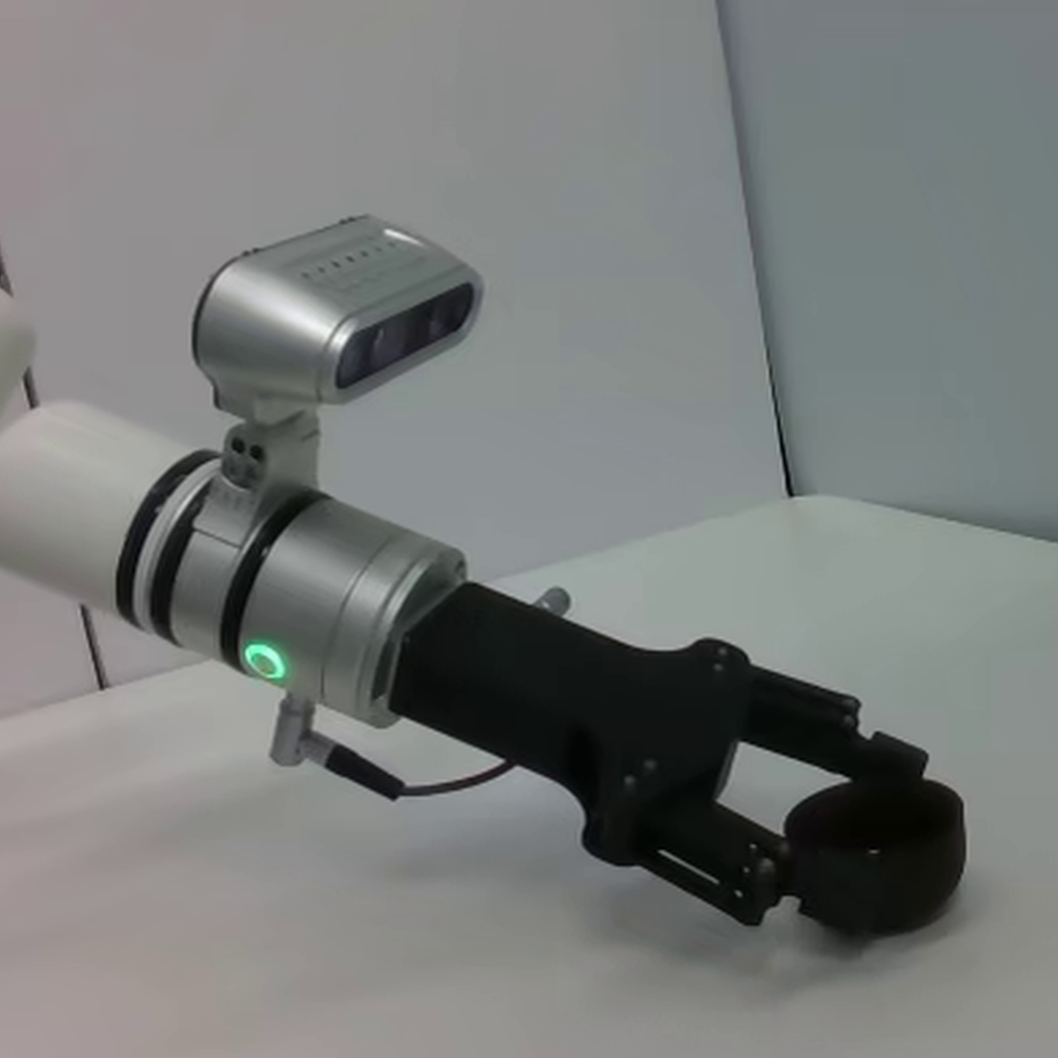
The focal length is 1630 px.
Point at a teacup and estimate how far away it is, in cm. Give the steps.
Pixel: (870, 851)
Endpoints: (788, 863), (963, 852)
Apparent size = √((963 - 788)² + (863 - 852)²) = 175 px
Physical size ≈ 4.9 cm
Distance from the camera = focal length · physical size / apparent size = 1630 · 4.9 / 175 = 45.6 cm
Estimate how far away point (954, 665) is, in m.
0.657
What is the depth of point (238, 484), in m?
0.460
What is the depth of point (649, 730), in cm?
43.4
